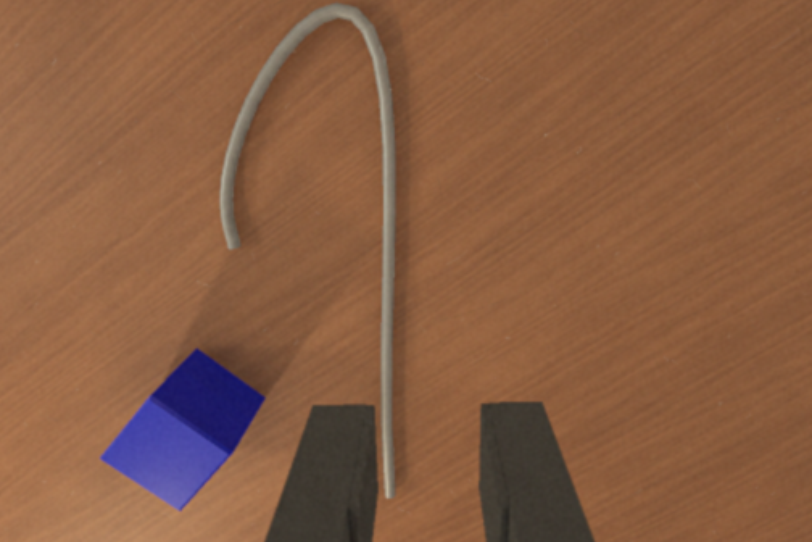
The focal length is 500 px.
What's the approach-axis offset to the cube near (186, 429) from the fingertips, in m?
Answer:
About 0.09m.
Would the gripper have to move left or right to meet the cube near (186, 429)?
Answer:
Left.
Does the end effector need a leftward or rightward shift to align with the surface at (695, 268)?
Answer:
Right.
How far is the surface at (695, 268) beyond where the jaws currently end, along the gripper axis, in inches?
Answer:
About 5in.
